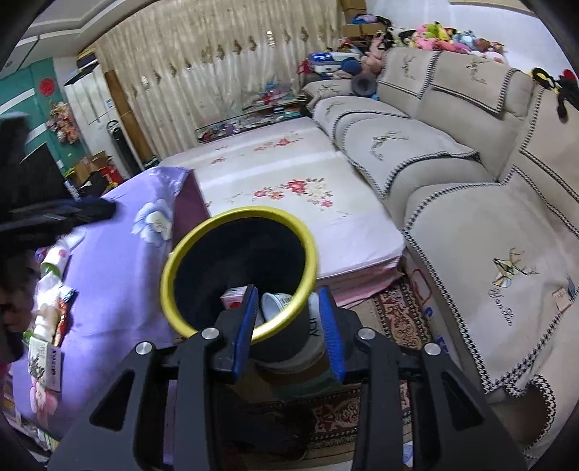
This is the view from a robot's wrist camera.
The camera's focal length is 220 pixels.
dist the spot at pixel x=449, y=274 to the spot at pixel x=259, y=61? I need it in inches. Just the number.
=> 107.6
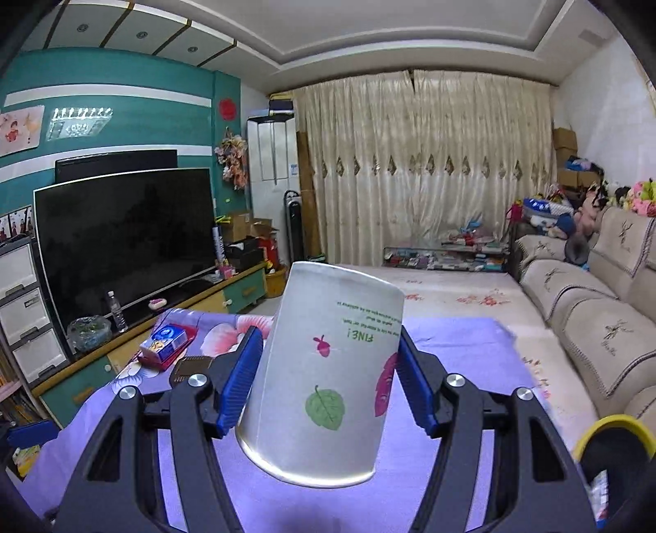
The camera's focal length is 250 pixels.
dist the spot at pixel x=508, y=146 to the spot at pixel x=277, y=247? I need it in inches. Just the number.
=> 103.7
